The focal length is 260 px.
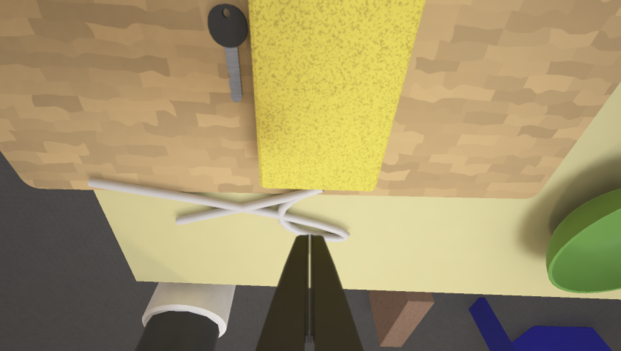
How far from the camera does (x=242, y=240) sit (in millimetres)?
240

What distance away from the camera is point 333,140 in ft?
0.48

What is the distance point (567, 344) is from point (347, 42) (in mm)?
2893

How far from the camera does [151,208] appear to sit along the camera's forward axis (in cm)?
21.3

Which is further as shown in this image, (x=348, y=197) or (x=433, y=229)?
(x=433, y=229)

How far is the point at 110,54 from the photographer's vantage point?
0.14 meters

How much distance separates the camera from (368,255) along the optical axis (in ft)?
0.85

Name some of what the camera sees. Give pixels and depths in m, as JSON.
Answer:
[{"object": "sponge", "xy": [328, 88], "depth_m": 0.130}, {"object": "bowl", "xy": [589, 250], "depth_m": 0.253}, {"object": "key", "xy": [230, 40], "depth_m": 0.139}]

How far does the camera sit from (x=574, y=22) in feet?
0.47

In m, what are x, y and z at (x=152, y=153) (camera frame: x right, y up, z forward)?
(-0.110, 0.016, 0.183)

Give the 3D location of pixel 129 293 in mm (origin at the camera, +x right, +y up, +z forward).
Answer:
(-1098, -716, 1590)

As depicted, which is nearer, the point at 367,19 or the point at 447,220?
the point at 367,19

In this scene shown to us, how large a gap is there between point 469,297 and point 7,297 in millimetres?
2873

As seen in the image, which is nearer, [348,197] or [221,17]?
[221,17]

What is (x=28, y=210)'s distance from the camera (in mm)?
1175

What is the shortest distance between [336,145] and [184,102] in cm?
9.8

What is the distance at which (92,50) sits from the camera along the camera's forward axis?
0.14 metres

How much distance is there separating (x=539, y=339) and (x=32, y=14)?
2897mm
